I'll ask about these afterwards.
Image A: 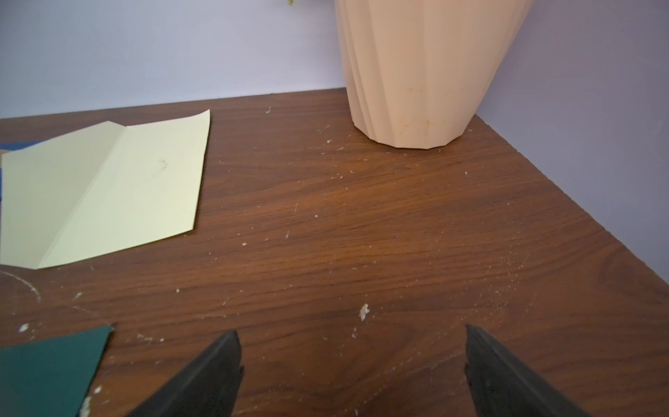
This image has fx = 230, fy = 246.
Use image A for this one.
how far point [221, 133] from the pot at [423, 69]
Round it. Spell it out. Twelve inches.
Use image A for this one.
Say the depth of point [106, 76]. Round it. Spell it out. Fourteen inches.
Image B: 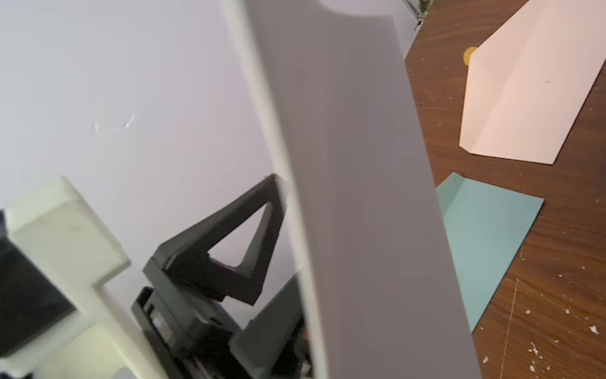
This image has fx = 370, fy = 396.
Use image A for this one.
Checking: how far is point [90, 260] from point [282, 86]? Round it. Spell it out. Thirteen inches.
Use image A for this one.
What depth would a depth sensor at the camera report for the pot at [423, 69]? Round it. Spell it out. Nine inches.
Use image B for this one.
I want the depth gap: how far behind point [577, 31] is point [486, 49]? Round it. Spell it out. Five inches.
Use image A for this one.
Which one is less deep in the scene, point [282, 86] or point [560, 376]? Point [560, 376].
